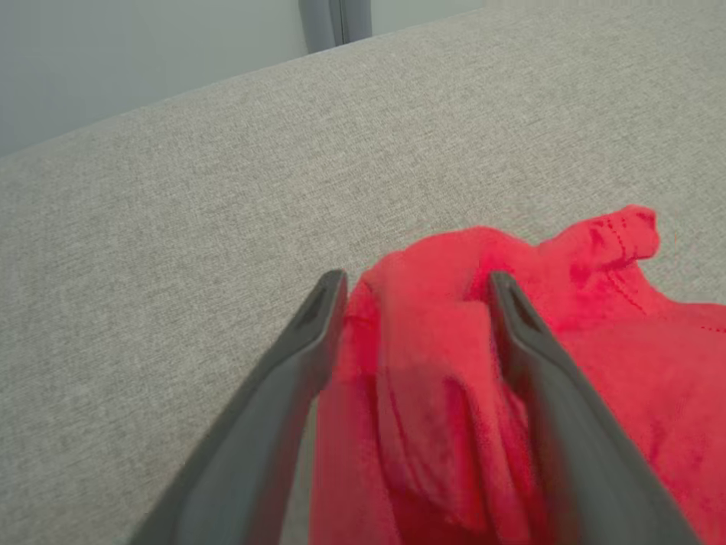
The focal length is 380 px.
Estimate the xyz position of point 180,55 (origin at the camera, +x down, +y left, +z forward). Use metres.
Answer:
(-0.256, 0.214, 0.447)

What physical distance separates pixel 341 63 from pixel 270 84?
0.040 m

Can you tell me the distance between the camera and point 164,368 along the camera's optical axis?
14.5 centimetres

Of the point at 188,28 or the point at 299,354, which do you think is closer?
the point at 299,354

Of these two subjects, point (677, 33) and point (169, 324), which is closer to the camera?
point (169, 324)

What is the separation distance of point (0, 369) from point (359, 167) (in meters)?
0.161

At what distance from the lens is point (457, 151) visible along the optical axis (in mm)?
172

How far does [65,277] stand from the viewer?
6.33 inches

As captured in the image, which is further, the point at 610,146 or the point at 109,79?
the point at 109,79

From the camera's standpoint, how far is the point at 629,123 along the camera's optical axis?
0.596 feet

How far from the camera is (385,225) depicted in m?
0.161

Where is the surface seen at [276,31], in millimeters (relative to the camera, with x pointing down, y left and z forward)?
(-298, 107, 460)

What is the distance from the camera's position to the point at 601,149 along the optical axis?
17.4cm

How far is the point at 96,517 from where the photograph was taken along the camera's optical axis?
0.426 ft

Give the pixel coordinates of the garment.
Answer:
(681, 381)

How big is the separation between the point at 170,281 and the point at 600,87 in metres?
0.239

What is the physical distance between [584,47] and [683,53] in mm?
66

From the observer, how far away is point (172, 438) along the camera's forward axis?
0.448 feet
